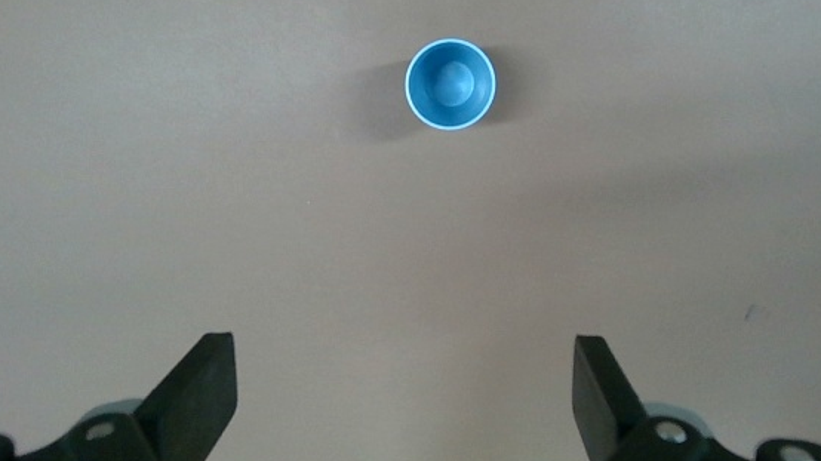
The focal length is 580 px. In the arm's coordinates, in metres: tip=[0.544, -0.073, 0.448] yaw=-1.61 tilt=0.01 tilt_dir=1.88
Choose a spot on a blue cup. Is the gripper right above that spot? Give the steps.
Blue cup: at (451, 76)
Spot straight below the gripper: (433, 174)
Gap right in the picture ≈ 0.020 m
Gap up in the picture ≈ 0.102 m
Picture right, in the arm's axes = (cos(yaw), sin(yaw)) = (cos(-1.61), sin(-1.61)) = (-0.039, -0.999)
Picture up, in the arm's axes = (-sin(yaw), cos(yaw)) = (0.999, -0.039)
Move = gap right × picture right + gap up × picture up = 0.020 × (-0.039, -0.999) + 0.102 × (0.999, -0.039) = (0.101, -0.024) m
Goal = tip + move = (0.544, -0.073) + (0.101, -0.024) = (0.645, -0.097) m
Length of the move = √(0.101² + (-0.024)²) = 0.104 m
Lined up (within 0.02 m)? 0.104 ≥ 0.02, so no
